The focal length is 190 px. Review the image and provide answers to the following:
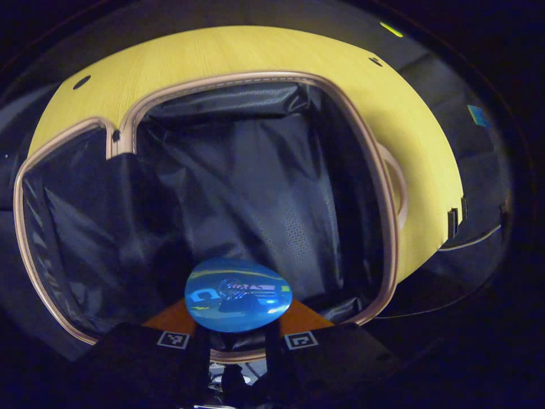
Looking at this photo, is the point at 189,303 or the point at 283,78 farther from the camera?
the point at 283,78

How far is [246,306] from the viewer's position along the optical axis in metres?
0.081

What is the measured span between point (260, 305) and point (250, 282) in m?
0.016

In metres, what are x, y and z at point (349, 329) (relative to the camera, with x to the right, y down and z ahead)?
(0.044, 0.072, 0.067)

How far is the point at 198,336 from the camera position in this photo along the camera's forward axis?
65 millimetres

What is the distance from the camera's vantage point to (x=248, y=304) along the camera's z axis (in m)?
0.082

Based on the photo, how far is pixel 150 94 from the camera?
0.115m

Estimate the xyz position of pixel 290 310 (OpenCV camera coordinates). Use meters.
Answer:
(0.015, 0.075, 0.098)

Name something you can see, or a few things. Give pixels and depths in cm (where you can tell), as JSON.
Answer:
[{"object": "open suitcase", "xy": [228, 187]}, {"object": "tabletop", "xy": [421, 142]}, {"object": "blue-capped bottle", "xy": [238, 294], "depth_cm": 8.4}]

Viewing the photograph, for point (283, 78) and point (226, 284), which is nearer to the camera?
point (226, 284)

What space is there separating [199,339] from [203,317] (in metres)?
0.015

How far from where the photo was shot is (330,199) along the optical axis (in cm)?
24.5

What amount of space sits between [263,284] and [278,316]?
24mm

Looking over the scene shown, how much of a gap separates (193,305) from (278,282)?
5.0 cm

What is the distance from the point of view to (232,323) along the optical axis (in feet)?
0.251

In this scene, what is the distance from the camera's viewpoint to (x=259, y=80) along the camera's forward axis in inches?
5.71

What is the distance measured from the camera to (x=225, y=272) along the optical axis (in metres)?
0.092
